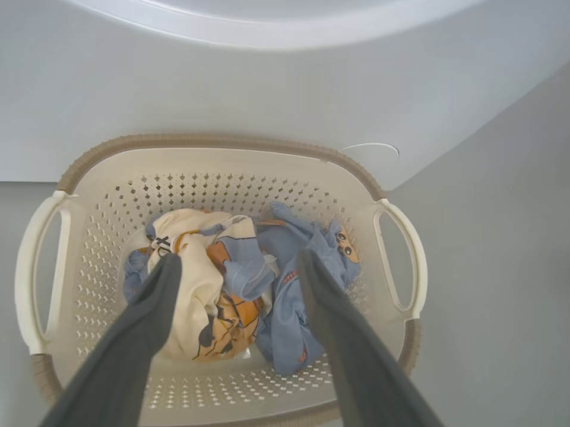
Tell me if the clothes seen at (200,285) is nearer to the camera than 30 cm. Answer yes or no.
yes
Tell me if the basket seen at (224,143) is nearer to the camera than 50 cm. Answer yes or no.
yes
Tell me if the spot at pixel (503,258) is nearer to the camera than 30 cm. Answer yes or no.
no
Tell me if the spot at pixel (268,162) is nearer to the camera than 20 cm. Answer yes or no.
no
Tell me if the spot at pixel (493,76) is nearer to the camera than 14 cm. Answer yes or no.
no
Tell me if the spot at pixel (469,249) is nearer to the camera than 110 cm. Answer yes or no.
yes
